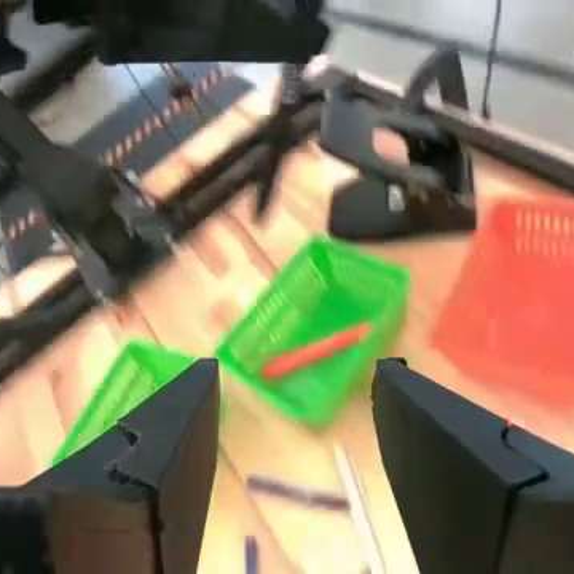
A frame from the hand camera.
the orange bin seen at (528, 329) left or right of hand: Right.
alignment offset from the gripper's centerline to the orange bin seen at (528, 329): Right 0.208m and down 0.116m.
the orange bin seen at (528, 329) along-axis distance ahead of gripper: 0.277m.
